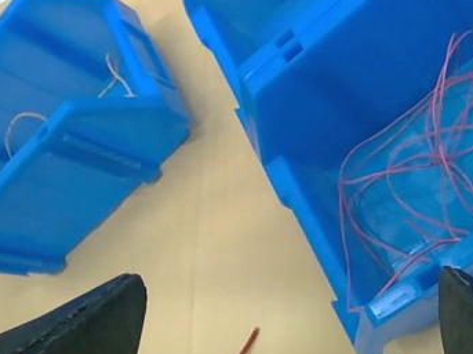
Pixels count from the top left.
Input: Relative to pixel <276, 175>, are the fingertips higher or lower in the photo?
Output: Lower.
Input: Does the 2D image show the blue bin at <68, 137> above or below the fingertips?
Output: Above.
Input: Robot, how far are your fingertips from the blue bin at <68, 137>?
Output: Roughly 296 millimetres.
